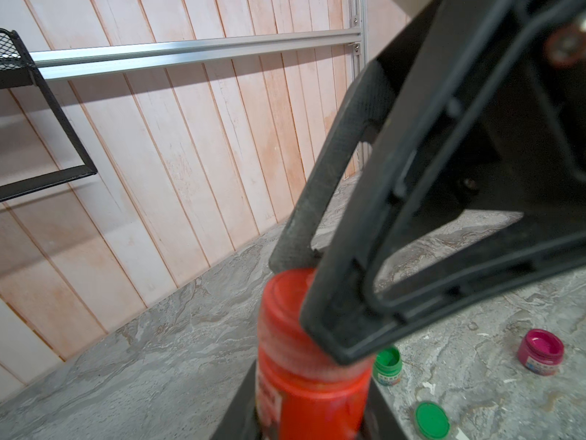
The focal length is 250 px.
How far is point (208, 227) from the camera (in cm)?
52.9
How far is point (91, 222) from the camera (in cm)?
39.3
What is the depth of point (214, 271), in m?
0.514
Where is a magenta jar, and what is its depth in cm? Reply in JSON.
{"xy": [541, 352], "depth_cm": 25.5}
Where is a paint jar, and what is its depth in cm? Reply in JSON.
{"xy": [387, 370], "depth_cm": 27.7}
